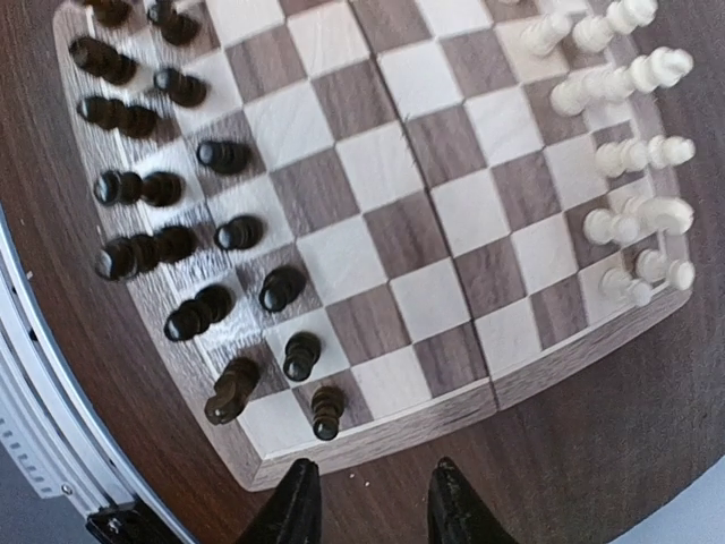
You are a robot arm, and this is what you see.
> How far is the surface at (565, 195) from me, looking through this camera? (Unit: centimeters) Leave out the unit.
16.0
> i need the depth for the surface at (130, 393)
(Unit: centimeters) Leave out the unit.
19.2
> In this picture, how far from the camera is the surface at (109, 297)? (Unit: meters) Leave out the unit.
0.181
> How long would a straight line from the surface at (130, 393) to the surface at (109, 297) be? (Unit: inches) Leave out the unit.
2.3
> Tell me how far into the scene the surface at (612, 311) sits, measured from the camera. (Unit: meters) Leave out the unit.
0.173
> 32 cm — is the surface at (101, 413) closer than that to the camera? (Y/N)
Y
